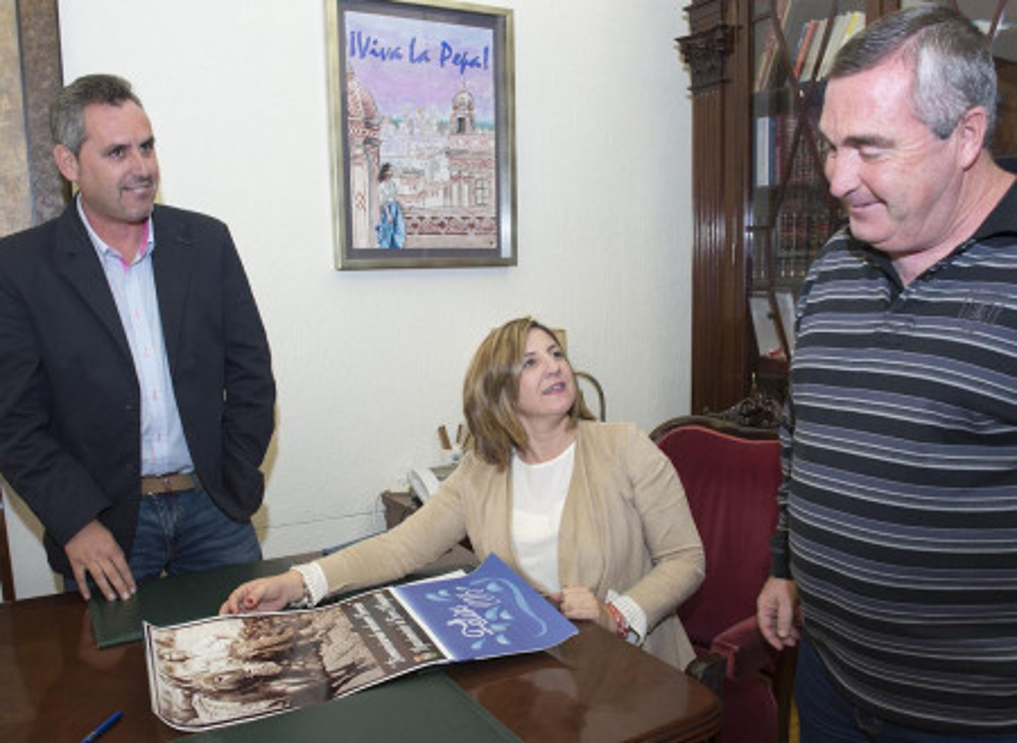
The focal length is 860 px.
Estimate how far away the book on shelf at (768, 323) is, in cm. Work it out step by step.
Edge pixels: (765, 290), (765, 356)
True size ≈ 23.4 cm
Size in the image = 356 - 290 = 66 px
Depth = focal length · true size / size in the image = 860 · 23.4 / 66 = 304.9 cm
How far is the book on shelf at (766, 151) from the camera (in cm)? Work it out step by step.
Edge pixels: (768, 116), (766, 186)
True size ≈ 25.0 cm
Size in the image = √((768 - 766)² + (186 - 116)²) = 70 px
Depth = focal length · true size / size in the image = 860 · 25.0 / 70 = 307.1 cm
